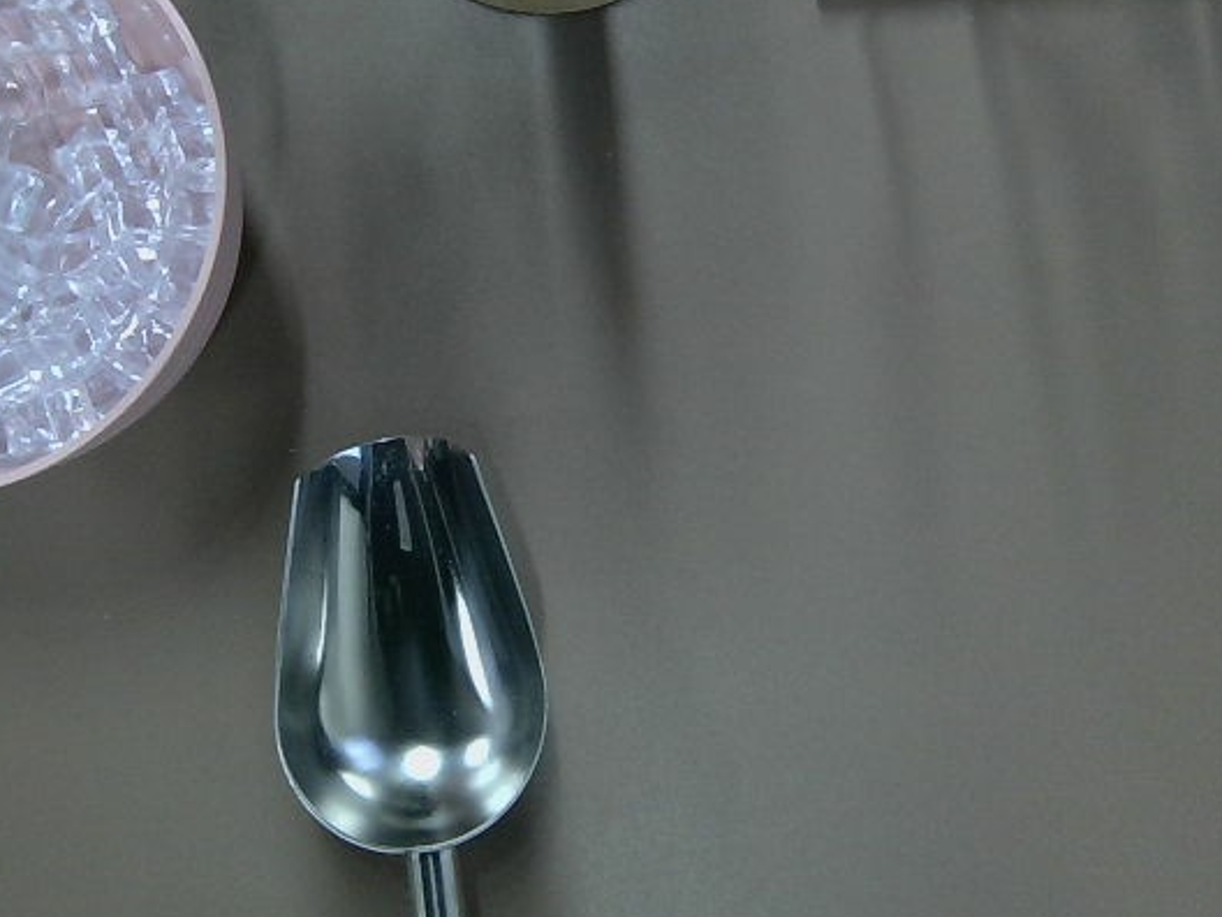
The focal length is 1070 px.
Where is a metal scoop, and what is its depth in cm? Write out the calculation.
Position in the image: (408, 654)
Edges: (410, 438), (410, 874)
Size in pixels = 874 - 438 = 436 px
True size ≈ 15.5 cm
Distance = focal length × true size / size in pixels = 1070 × 15.5 / 436 = 38.0 cm
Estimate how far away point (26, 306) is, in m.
0.383
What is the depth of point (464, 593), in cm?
39.4
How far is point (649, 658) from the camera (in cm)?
40.7
